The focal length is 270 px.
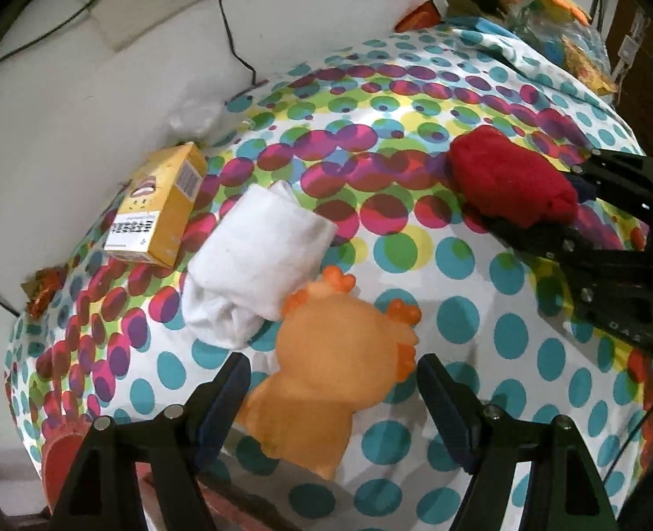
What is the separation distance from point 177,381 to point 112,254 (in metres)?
0.097

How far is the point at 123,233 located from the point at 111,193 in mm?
106

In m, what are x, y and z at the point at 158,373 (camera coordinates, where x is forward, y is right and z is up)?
(0.136, -0.105, -0.065)

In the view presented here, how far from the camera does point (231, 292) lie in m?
0.104

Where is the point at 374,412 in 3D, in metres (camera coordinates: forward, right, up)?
(0.116, 0.023, -0.070)

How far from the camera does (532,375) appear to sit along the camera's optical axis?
0.353 feet

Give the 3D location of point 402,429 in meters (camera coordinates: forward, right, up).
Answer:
(0.111, 0.037, -0.079)

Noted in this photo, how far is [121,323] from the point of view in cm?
14.9

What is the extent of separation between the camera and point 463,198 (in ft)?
0.494

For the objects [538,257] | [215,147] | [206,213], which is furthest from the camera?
[215,147]

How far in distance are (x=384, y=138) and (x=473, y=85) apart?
0.436 ft

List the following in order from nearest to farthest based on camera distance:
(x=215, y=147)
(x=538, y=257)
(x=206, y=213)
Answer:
(x=538, y=257) → (x=206, y=213) → (x=215, y=147)

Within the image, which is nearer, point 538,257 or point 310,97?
point 538,257

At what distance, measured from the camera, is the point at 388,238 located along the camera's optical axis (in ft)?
0.484

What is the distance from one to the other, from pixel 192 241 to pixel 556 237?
0.213m

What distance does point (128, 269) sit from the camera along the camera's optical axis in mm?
167

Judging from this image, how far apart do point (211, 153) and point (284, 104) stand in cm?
7.4

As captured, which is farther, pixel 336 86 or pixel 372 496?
pixel 336 86

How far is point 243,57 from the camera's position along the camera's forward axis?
7.49 inches

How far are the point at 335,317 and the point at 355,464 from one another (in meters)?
0.080

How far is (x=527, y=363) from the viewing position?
0.364ft

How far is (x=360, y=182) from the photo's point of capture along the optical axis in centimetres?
16.3

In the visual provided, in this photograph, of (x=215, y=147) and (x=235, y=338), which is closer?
(x=235, y=338)
